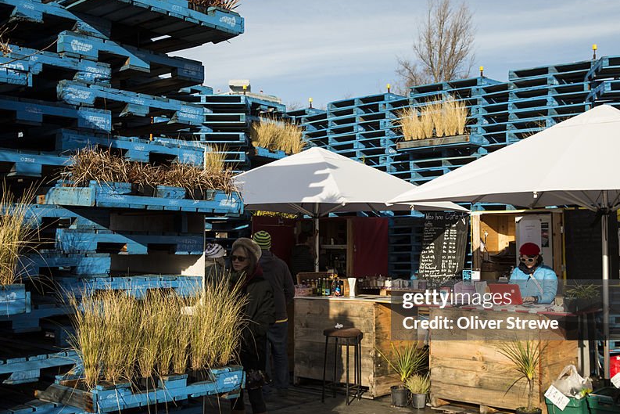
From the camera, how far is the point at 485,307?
7.92m

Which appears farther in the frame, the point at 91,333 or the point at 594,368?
the point at 594,368

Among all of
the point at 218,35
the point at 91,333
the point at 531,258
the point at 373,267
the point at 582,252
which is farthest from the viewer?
the point at 373,267

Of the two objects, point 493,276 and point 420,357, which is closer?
point 420,357

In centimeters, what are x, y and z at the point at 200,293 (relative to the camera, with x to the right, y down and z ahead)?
(-83, 66, 539)

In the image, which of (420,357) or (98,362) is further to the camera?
(420,357)

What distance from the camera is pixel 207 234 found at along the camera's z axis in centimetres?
1370

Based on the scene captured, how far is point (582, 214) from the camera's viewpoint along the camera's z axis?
1060 cm

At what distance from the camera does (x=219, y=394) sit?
4.93 meters

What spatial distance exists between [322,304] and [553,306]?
285 cm

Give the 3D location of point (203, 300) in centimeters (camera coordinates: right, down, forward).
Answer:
(-76, 66, 506)

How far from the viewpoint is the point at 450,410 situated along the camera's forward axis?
315 inches

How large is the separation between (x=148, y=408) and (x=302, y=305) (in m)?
4.75

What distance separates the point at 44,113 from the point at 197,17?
4.42ft

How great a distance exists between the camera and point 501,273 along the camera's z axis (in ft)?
37.9

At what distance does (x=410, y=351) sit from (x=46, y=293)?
5.17m

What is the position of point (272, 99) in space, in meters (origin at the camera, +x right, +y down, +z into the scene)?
(-1.05, -2.99, 19.94)

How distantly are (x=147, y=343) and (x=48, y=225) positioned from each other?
44.2 inches

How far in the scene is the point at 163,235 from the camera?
5376 millimetres

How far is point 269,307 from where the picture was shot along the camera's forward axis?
6.29 metres

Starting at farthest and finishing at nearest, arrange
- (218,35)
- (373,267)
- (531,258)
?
1. (373,267)
2. (531,258)
3. (218,35)

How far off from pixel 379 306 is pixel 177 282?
3.90 m

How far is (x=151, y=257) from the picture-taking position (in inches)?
241
